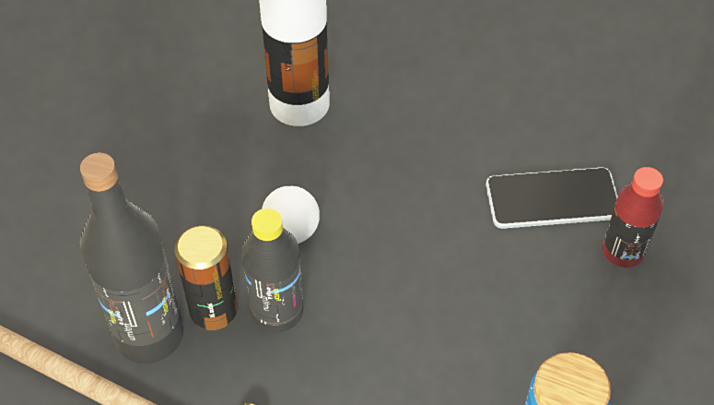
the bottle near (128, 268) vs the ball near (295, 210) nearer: bottle
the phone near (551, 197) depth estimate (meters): 1.34
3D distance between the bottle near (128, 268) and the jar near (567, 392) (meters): 0.43
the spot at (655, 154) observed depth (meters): 1.39
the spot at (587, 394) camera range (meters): 1.03
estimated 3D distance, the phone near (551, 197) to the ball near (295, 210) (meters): 0.31
